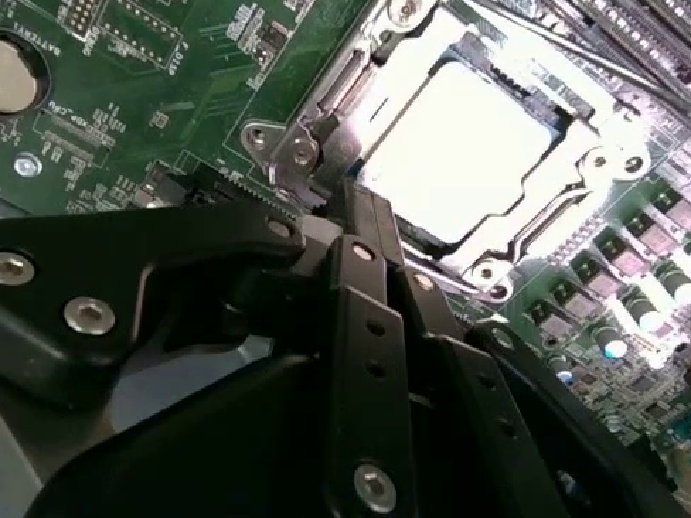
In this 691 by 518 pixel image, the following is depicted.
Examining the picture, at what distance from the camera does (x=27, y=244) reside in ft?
0.25

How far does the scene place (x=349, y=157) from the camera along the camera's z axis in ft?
0.52

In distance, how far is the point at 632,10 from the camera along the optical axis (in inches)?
5.62

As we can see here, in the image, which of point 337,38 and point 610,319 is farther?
point 610,319

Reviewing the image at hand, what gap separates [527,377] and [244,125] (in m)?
0.10

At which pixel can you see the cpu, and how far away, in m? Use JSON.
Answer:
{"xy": [466, 153], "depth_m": 0.157}

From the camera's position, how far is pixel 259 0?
5.56 inches

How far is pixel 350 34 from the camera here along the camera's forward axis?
0.472ft

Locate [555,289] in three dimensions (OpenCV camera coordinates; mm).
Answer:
(71, 10, 193)

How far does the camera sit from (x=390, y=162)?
0.16 meters

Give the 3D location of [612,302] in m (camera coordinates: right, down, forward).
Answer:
(0.091, 0.015, 0.196)

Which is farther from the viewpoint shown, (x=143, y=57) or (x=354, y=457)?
(x=143, y=57)

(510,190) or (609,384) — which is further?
(609,384)

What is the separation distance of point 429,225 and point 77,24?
11.2 cm

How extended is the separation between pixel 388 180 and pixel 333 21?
4.5 cm

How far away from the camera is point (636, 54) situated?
0.15 metres

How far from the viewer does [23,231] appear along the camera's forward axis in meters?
0.08
